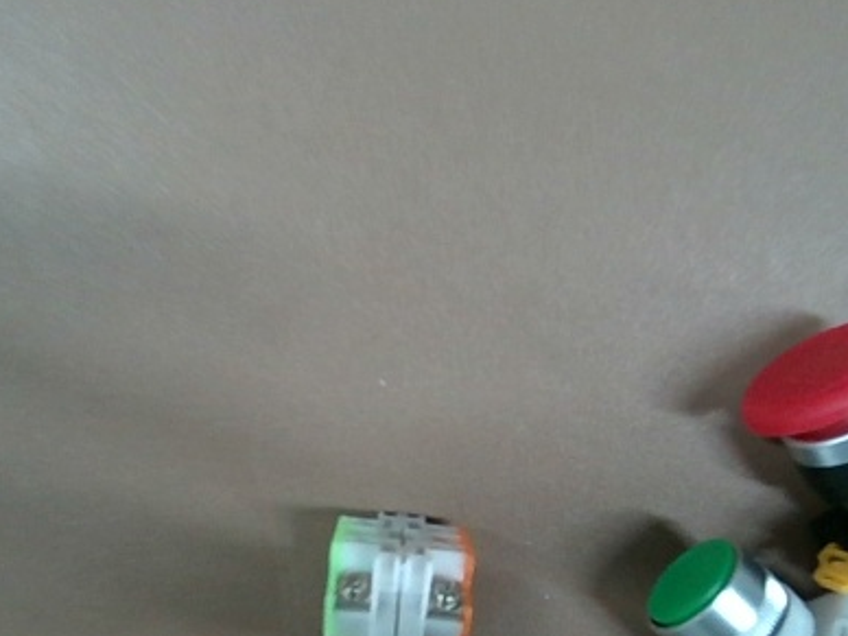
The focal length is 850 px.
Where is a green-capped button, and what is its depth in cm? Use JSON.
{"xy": [700, 571], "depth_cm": 18.4}
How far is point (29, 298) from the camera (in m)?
0.195
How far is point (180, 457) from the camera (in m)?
0.202
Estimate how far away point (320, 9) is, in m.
0.186
